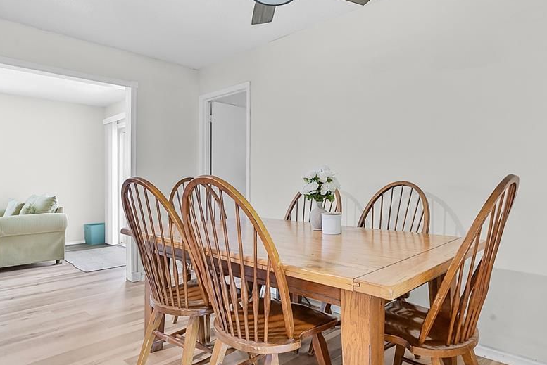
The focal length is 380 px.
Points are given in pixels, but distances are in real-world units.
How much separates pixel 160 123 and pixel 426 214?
10.3 feet

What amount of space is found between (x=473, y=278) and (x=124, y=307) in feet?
9.08

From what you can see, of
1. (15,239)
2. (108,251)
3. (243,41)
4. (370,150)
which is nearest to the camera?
(370,150)

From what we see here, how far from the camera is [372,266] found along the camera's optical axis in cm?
129

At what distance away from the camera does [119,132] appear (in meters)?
6.49

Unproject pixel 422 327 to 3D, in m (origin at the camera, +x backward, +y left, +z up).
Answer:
(-1.35, -0.54, -0.53)

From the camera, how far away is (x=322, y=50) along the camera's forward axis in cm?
323

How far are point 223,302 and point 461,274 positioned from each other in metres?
0.88

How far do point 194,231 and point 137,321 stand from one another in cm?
169

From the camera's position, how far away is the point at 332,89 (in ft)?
10.4

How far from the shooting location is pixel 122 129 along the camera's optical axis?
6.42 meters

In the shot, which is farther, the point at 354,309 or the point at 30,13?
the point at 30,13

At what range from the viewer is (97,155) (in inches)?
265

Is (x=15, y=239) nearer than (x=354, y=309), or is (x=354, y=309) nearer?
(x=354, y=309)

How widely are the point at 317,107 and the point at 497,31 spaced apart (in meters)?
1.46

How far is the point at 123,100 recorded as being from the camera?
6082 mm

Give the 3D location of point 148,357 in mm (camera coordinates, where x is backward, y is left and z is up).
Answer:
(-2233, 724, -1017)

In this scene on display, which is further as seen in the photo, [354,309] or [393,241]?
[393,241]

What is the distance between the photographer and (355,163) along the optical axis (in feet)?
9.74

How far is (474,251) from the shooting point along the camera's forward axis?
4.65 feet

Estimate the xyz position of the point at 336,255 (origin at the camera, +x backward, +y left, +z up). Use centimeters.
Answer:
(-148, -25, -29)

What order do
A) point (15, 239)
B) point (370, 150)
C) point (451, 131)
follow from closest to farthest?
point (451, 131) < point (370, 150) < point (15, 239)

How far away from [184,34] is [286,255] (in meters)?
2.78
